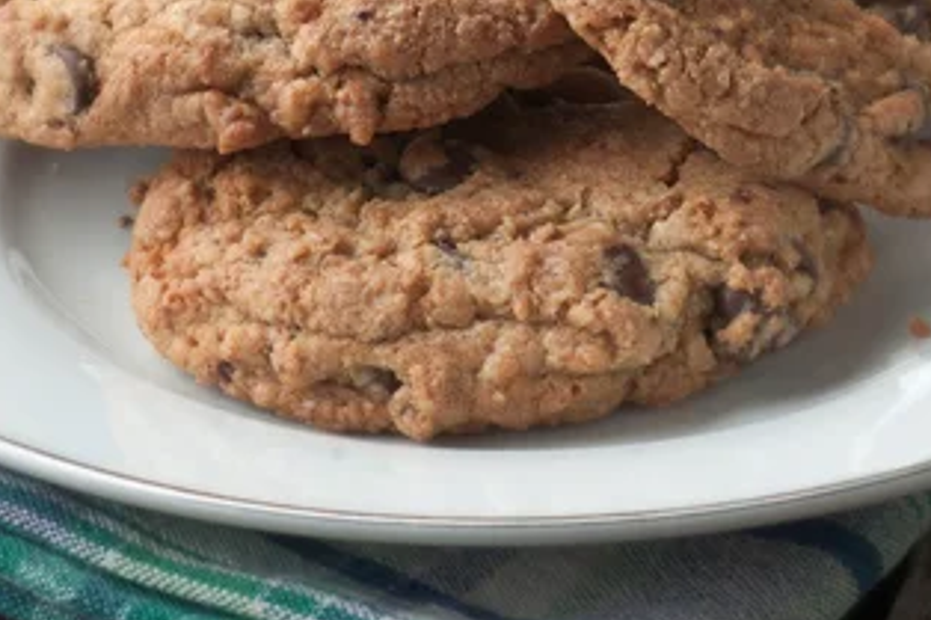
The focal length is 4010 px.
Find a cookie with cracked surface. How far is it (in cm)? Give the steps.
Pixel: (484, 268)
Edge pixels: (134, 286), (870, 256)
Apparent size = √((870 − 134)² + (286 − 256)²) = 737 px
Real size ≈ 7.4 cm
Depth = focal length × real size ÷ apparent size = 4010 × 7.4 ÷ 737 = 40.3 cm
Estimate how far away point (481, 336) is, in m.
0.395
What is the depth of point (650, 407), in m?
0.400
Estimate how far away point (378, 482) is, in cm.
38.4
